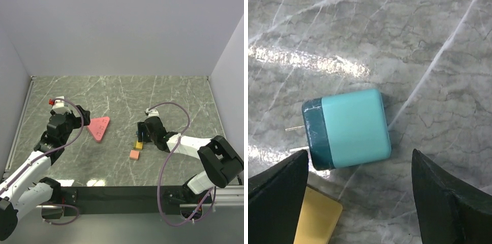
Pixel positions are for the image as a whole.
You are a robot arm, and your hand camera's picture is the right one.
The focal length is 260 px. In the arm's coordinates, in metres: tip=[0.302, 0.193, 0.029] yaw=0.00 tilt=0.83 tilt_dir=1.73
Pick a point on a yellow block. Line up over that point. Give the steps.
Yellow block: pixel (315, 227)
Where the gripper would land: (357, 157)
Offset right in the picture ≈ -0.024 m
Offset up in the picture ≈ -0.041 m
Picture right, in the arm's axes = (cos(yaw), sin(yaw)) = (cos(0.00), sin(0.00)) = (1.000, 0.000)
Picture up, in the arm's axes = (-sin(yaw), cos(yaw)) = (0.000, 1.000)
Move = offset right × picture right + offset up × picture up = -0.024 × (1.000, 0.000) + (-0.041) × (0.000, 1.000) = (-0.024, -0.041) m
New position = tip + move = (0.302, 0.193) + (-0.024, -0.041) = (0.278, 0.152) m
Length of the move = √((-0.024)² + (-0.041)²) = 0.048 m
Lined up before the move (within 0.02 m)? 0.048 ≥ 0.02, so no
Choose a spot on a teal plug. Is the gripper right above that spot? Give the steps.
Teal plug: pixel (349, 128)
Where the gripper would land: (357, 157)
Offset right in the picture ≈ -0.003 m
Offset up in the picture ≈ 0.017 m
Picture right, in the arm's axes = (cos(yaw), sin(yaw)) = (cos(0.00), sin(0.00)) = (1.000, 0.000)
Picture up, in the arm's axes = (-sin(yaw), cos(yaw)) = (0.000, 1.000)
Move = offset right × picture right + offset up × picture up = -0.003 × (1.000, 0.000) + 0.017 × (0.000, 1.000) = (-0.003, 0.017) m
New position = tip + move = (0.302, 0.193) + (-0.003, 0.017) = (0.299, 0.210) m
Length of the move = √((-0.003)² + 0.017²) = 0.017 m
Lined up (within 0.02 m)? 0.017 < 0.02, so yes
